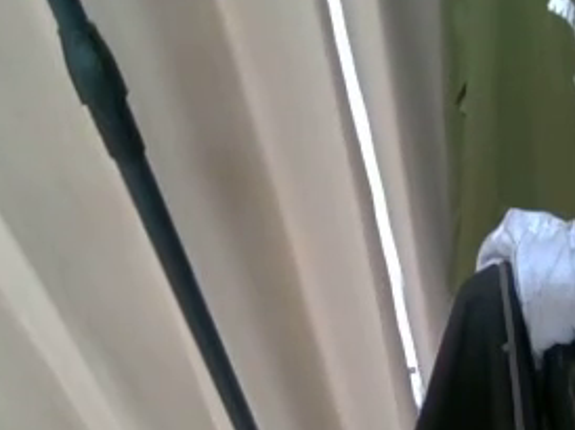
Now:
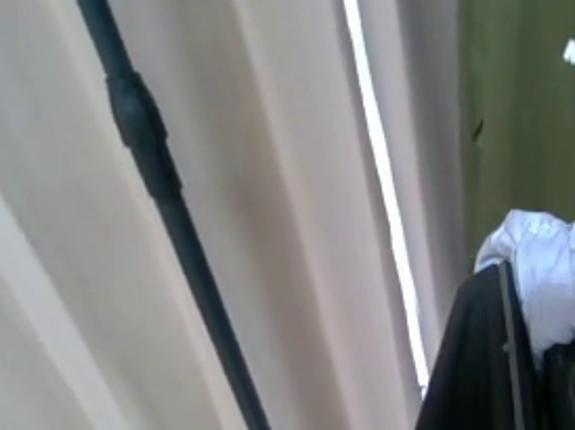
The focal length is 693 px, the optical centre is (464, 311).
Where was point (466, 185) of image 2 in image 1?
[450, 153]
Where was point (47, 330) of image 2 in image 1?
[21, 309]
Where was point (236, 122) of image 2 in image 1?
[209, 88]
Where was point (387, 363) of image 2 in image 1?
[372, 340]
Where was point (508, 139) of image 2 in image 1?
[491, 101]
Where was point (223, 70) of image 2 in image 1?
[194, 32]
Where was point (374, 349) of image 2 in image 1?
[359, 327]
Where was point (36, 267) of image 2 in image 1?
[6, 242]
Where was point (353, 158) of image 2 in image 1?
[331, 124]
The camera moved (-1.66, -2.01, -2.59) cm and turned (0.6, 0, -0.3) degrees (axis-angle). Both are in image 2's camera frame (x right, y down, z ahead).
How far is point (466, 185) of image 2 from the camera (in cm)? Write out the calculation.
Match in image 1: (450, 153)
Lens distortion: small
Corrected for the turn = (450, 153) rotated by (-0.6, 0, 0.3) degrees = (451, 161)
Shift in y = 161 − 185 = -24 px
Pixels from centre = 161 − 311 = -150 px
Depth = (focal length × move down − pixels from centre × move ahead) ÷ shift = (693 × (-2.01) − (-150) × (-2.59)) ÷ (-24) = (-1392.93 − 388.5) ÷ (-24) = -1781.43 ÷ (-24) = 74.2 cm
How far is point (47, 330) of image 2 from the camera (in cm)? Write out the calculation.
Match in image 1: (21, 309)
Lens distortion: small
Corrected for the turn = (21, 309) rotated by (-0.6, 0, 0.3) degrees = (21, 314)
Shift in x = 21 − 47 = -26 px
Pixels from centre = 21 − 464 = -443 px
Depth = (focal length × move right − pixels from centre × move ahead) ÷ shift = (693 × (-1.66) − (-443) × (-2.59)) ÷ (-26) = (-1150.38 − 1147.37) ÷ (-26) = -2297.75 ÷ (-26) = 88.4 cm
